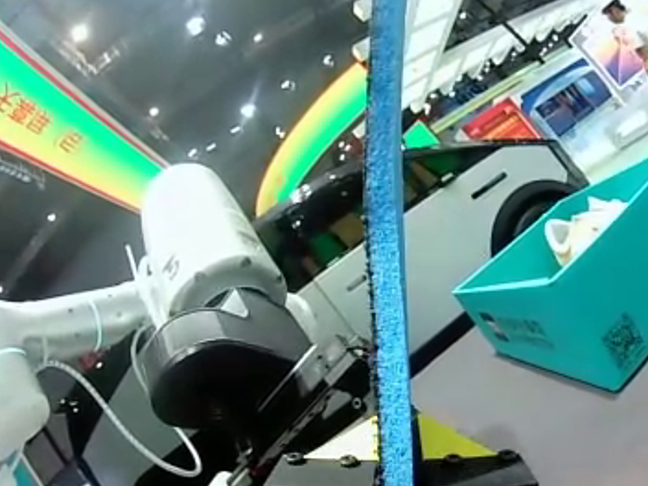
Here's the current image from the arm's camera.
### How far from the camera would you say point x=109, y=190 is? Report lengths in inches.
213.5 in

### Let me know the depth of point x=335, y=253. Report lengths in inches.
108.8 in

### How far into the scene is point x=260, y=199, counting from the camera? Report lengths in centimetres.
687.5 cm

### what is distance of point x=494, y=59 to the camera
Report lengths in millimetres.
6805 mm

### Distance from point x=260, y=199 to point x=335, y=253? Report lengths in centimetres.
437.0 cm

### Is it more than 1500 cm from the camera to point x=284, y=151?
No

